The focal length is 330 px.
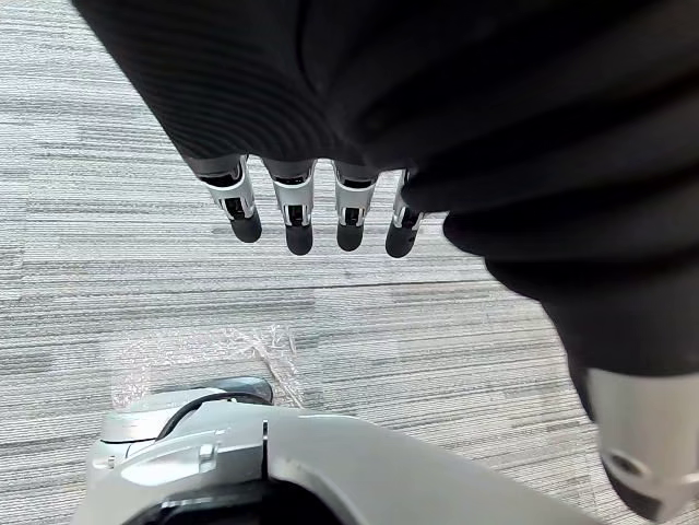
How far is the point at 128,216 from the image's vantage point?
0.57m

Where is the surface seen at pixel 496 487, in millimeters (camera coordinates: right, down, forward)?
(31, 48, 74)

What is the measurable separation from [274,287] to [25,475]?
0.44 meters

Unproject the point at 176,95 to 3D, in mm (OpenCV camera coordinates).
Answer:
(-42, -41, 77)

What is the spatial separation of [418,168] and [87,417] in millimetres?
649

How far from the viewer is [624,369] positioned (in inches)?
2.59

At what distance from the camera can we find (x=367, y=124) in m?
0.06

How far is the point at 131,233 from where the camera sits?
1.854ft

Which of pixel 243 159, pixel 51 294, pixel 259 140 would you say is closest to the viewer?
pixel 259 140

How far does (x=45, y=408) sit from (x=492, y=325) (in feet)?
2.61

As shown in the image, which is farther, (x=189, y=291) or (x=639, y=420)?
(x=189, y=291)

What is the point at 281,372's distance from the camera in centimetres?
57.8

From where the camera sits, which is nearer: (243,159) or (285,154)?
(285,154)

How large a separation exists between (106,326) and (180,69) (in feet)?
1.97

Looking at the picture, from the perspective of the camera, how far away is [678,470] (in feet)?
0.25

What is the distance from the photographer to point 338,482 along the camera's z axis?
0.07 metres

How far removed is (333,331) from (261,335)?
12.9 centimetres

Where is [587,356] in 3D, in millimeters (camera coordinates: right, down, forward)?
(49, 18, 71)

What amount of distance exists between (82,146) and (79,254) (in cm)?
19.2

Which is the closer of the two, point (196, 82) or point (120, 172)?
point (196, 82)

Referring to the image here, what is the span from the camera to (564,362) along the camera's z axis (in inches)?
29.93

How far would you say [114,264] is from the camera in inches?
21.64

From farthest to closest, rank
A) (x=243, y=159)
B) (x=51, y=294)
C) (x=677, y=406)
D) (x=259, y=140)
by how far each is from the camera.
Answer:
(x=51, y=294), (x=243, y=159), (x=259, y=140), (x=677, y=406)
